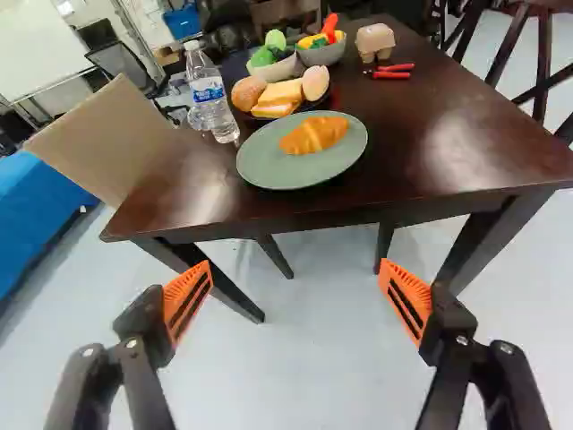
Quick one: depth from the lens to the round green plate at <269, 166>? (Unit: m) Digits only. 0.402
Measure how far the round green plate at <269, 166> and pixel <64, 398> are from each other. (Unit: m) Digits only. 0.370
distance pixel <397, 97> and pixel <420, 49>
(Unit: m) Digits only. 0.301
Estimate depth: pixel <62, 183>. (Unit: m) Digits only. 1.577
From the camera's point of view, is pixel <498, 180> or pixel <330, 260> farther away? pixel <330, 260>
